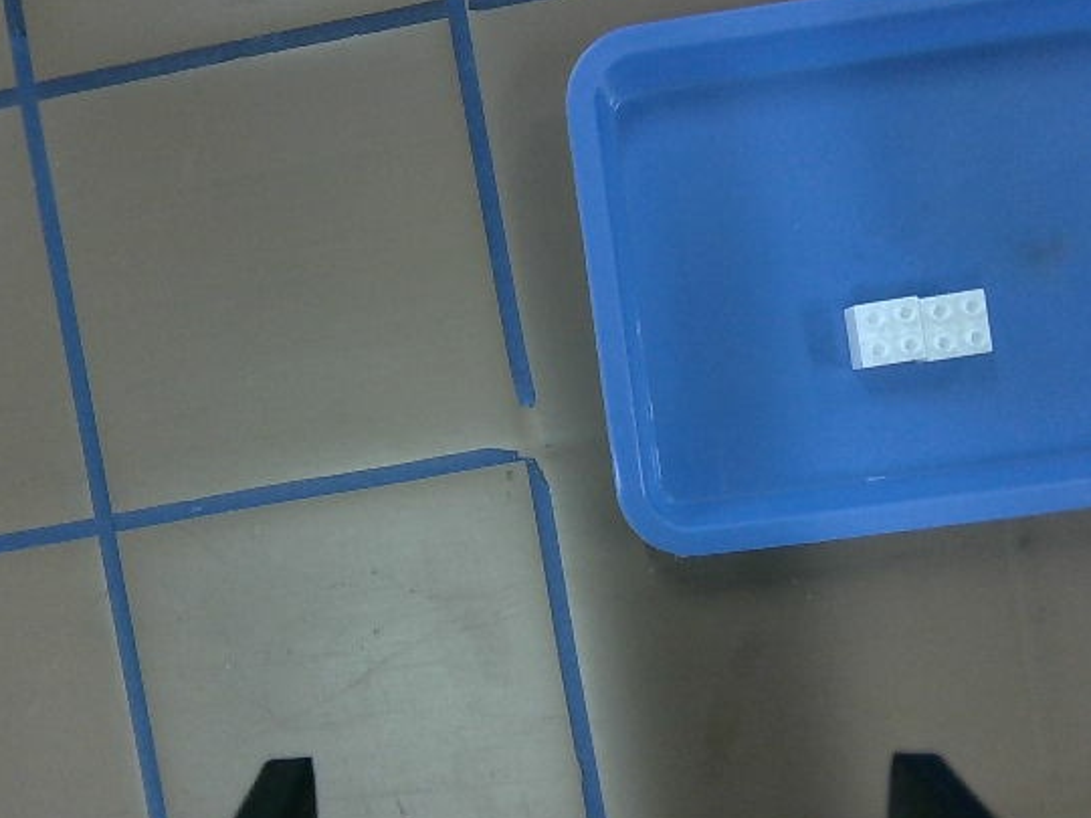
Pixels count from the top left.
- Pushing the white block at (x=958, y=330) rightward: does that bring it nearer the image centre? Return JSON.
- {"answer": "no"}
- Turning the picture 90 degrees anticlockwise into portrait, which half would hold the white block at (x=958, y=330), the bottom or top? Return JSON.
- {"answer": "top"}
